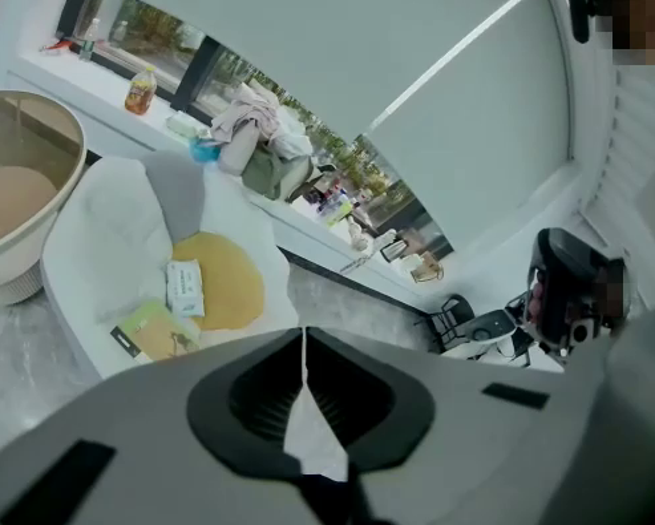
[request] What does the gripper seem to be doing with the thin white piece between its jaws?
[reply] Holding or moving it
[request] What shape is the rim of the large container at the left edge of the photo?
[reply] Round
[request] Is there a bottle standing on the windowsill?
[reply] Yes, there is
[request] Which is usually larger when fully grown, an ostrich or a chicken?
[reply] An ostrich is much larger than a chicken.
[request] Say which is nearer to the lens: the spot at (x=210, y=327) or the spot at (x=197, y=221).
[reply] The spot at (x=210, y=327).
